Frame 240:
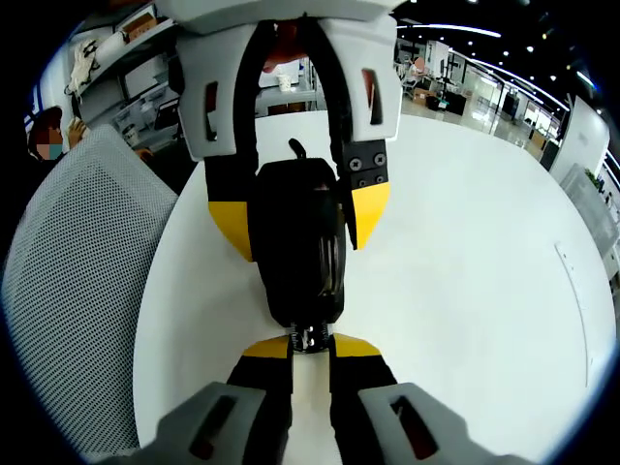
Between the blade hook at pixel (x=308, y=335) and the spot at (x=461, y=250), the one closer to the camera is the blade hook at pixel (x=308, y=335).
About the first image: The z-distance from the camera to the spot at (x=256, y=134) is 0.335 metres.
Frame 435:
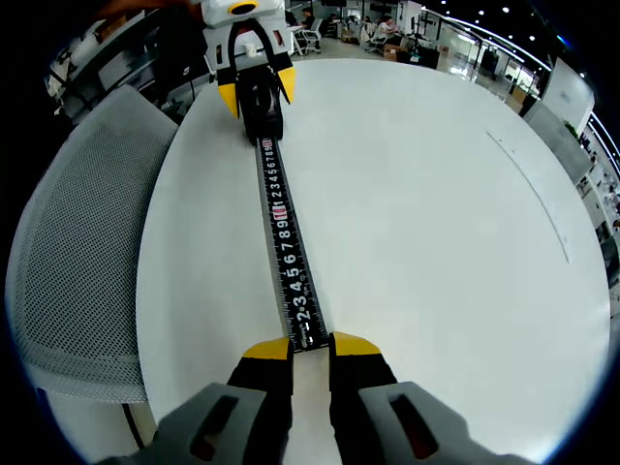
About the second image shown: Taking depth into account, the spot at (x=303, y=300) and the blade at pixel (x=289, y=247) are 0.040 metres apart.
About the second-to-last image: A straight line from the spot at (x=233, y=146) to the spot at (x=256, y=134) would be 0.306 metres long.
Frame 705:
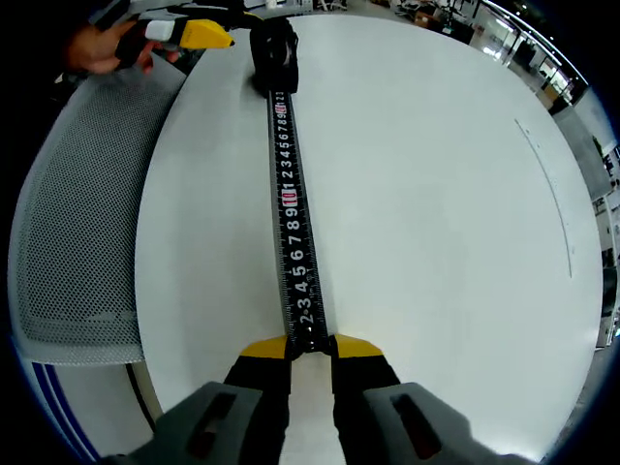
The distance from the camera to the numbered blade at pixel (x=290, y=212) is 0.130 metres.
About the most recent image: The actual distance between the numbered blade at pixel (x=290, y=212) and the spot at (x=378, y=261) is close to 0.070 metres.
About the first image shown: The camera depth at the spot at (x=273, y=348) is 0.087 metres.
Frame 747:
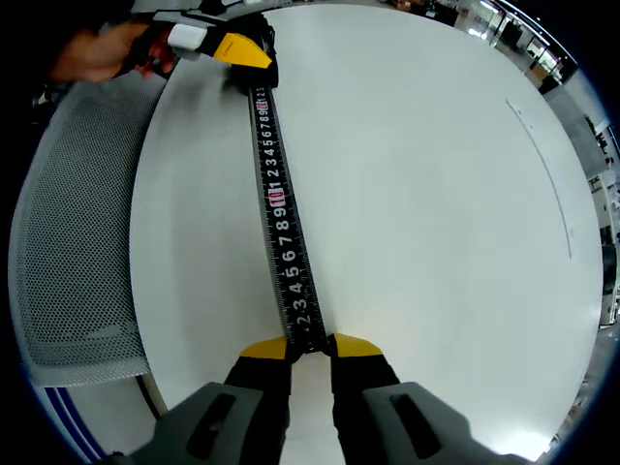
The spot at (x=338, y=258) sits 0.137 metres from the camera.
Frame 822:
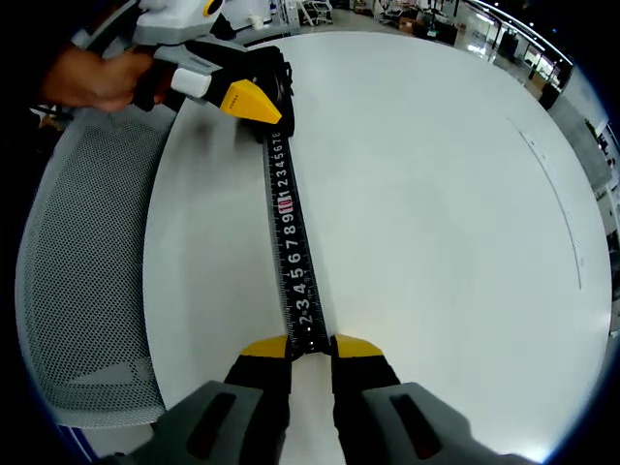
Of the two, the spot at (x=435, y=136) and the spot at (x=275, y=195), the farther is the spot at (x=435, y=136).
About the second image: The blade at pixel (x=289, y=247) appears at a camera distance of 0.146 metres.
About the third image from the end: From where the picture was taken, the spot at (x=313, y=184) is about 0.153 metres away.
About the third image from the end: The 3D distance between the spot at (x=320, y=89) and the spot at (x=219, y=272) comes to 0.211 metres.
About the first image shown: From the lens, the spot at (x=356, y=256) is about 0.166 metres away.
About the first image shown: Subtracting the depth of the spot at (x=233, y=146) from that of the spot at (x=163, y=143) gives 0.756 metres.
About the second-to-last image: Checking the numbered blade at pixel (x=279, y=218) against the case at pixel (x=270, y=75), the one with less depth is the numbered blade.
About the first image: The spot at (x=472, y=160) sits 0.290 metres from the camera.
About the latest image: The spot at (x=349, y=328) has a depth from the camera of 0.128 metres.
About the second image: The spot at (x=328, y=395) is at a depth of 0.107 metres.
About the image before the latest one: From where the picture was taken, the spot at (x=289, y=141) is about 0.155 metres away.
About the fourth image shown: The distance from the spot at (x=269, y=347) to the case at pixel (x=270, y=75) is 0.223 metres.
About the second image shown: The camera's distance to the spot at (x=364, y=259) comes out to 0.152 metres.
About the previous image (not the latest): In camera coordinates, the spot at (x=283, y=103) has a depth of 0.165 metres.
